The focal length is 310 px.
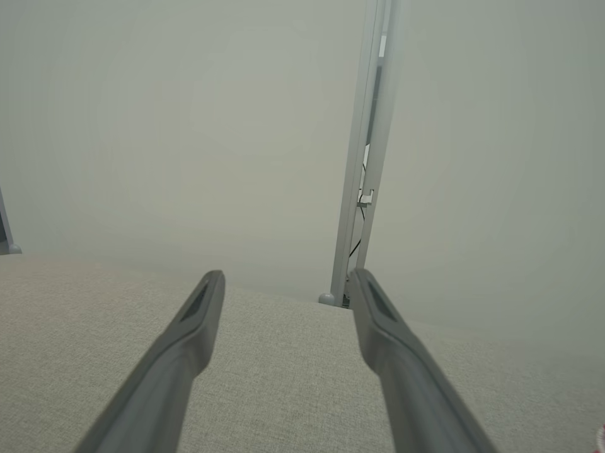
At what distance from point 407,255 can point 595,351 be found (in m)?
0.440

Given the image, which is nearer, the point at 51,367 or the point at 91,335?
the point at 51,367

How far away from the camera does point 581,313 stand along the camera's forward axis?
642 millimetres

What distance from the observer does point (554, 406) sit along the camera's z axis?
11.53 inches

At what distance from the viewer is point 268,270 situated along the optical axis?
0.756 metres

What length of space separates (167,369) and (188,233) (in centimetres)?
74.5

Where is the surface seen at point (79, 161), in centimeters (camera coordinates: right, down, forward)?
(-56.7, -16.7, 76.4)

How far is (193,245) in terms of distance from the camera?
770mm

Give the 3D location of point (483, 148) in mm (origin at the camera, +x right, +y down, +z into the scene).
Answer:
(340, -145, 617)

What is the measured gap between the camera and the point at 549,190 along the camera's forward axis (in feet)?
1.991

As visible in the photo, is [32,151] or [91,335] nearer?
[91,335]

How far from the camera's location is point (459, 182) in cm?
64.0

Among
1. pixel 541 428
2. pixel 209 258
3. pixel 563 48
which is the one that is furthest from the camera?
pixel 209 258

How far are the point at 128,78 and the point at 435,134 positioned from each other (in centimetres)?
67.2

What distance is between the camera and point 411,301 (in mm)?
722

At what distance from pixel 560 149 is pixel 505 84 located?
0.506 feet

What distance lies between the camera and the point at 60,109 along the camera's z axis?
737 millimetres

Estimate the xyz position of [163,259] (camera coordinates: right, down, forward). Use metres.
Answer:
(-0.367, 0.088, 0.794)

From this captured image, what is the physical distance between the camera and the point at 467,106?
0.607 m

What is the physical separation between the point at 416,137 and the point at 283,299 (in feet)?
1.376

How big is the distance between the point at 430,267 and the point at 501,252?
0.457ft

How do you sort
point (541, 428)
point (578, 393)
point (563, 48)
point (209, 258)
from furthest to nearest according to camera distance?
point (209, 258), point (563, 48), point (578, 393), point (541, 428)

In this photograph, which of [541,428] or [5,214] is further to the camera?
[5,214]
